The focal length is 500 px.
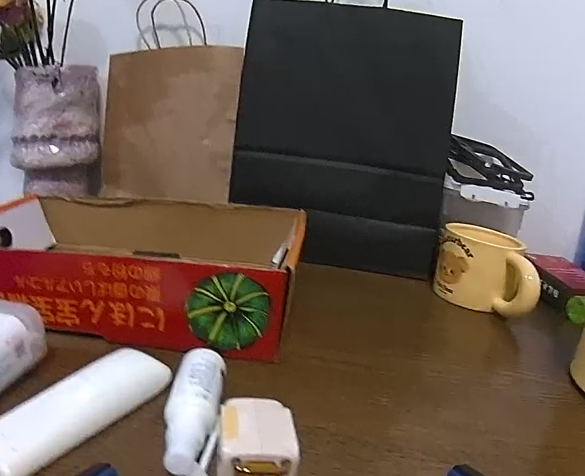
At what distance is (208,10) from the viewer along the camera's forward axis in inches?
26.70

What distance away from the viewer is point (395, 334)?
427 mm

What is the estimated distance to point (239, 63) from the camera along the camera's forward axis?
0.643 meters

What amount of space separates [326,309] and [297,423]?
19.4 cm

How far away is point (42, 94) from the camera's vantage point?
0.607 metres

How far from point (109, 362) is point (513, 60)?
64.6 cm

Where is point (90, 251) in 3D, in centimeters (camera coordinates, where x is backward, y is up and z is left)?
(-57.4, -0.8, 24.4)

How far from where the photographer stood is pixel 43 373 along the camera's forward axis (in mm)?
301

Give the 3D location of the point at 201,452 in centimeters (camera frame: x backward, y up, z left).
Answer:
(-22.9, -10.5, 4.6)

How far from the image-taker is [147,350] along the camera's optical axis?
0.350 m

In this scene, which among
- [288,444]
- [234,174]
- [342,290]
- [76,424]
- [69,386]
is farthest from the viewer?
[234,174]

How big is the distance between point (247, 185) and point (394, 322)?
260 millimetres

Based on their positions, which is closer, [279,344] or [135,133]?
[279,344]

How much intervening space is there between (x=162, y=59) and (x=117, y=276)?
42.4cm

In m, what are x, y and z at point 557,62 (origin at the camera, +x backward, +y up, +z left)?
(-0.625, 0.277, -0.377)

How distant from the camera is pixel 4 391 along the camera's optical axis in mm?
273

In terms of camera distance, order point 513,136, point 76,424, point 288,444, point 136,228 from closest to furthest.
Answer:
point 288,444
point 76,424
point 136,228
point 513,136

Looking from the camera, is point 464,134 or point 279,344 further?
point 464,134

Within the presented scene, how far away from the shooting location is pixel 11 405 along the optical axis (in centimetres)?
26.1

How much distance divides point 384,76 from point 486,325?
12.04 inches

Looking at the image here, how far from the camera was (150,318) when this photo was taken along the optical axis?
0.346 metres

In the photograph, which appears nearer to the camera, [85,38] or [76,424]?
[76,424]

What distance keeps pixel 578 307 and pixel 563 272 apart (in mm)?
79
